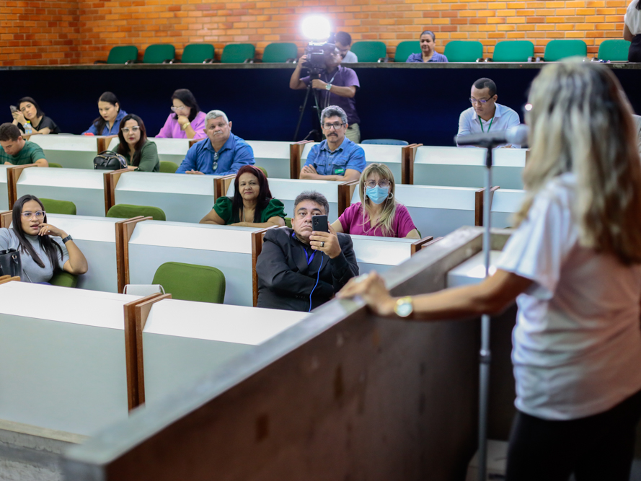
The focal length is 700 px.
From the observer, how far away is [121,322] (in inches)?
92.8

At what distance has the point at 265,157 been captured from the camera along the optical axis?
5.50m

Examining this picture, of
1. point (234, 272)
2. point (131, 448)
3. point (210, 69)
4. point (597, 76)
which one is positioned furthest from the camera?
point (210, 69)

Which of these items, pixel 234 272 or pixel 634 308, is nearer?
pixel 634 308

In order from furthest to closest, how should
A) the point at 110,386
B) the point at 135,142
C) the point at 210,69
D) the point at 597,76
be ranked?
the point at 210,69
the point at 135,142
the point at 110,386
the point at 597,76

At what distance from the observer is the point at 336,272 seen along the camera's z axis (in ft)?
9.41

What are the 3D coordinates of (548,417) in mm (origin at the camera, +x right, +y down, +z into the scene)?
(363, 282, 1112)

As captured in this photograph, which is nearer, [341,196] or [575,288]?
[575,288]

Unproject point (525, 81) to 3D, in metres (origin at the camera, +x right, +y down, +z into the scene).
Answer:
(1.78, -1.39, 6.07)

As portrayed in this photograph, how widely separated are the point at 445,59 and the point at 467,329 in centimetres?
615

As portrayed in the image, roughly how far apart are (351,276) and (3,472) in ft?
4.78

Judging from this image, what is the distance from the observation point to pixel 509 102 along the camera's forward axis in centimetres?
618

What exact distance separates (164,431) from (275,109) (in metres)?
6.65

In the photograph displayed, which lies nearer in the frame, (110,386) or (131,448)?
(131,448)

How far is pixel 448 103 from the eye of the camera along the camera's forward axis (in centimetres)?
651

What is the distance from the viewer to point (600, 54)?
7.02 metres

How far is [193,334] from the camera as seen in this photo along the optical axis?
7.23ft

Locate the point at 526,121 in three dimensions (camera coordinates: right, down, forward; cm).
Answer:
(32, -18, 108)

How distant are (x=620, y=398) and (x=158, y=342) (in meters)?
1.55

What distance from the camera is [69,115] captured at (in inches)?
329

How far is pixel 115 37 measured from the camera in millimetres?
9530

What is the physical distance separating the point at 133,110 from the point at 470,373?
23.1 feet

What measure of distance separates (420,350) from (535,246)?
1.67ft
